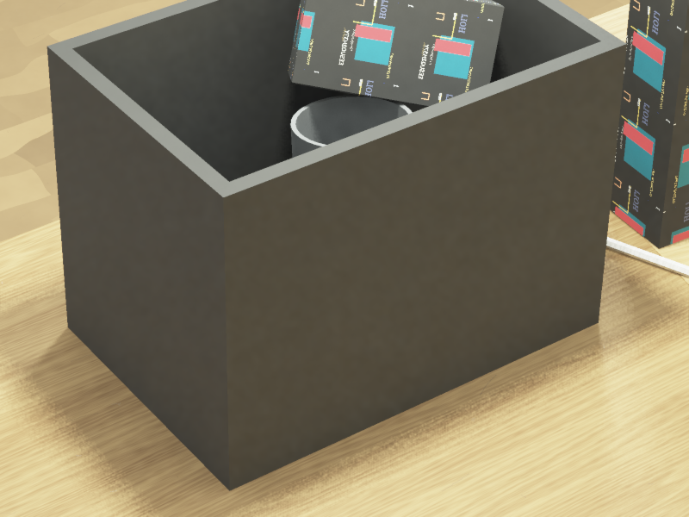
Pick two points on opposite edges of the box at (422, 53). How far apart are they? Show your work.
Physical span ≈ 12.9 cm
Opposite edges: (291, 53), (494, 53)
Apparent span = 494 - 291 = 203 px
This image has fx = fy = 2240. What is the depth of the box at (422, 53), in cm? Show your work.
Depth = focal length × physical span / apparent span = 2240 × 12.9 / 203 = 142.3 cm
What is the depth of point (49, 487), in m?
1.385
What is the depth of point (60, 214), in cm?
145.9
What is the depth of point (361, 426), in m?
1.430
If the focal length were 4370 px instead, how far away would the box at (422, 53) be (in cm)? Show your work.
Depth = focal length × physical span / apparent span = 4370 × 12.9 / 203 = 277.7 cm
